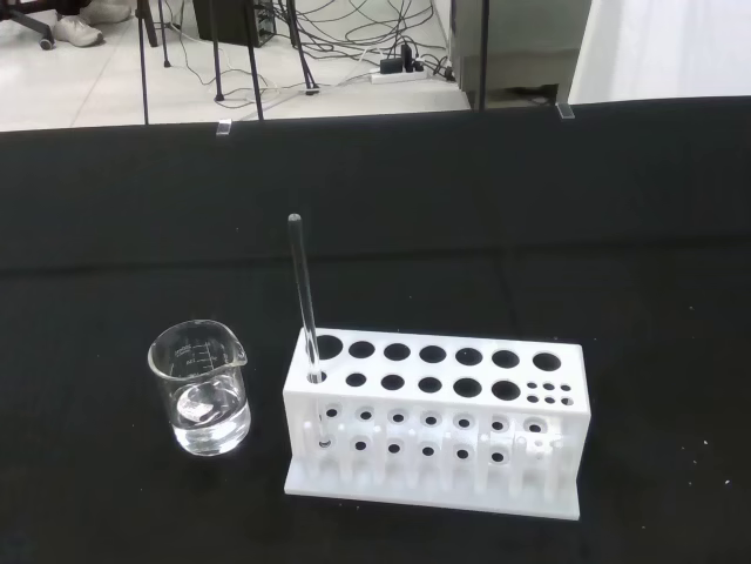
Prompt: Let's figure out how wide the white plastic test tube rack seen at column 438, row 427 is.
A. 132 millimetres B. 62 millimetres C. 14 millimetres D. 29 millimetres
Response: A

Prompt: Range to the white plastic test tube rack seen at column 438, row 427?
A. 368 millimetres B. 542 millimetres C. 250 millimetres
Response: B

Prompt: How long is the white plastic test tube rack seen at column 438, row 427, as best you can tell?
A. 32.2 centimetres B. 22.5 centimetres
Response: B

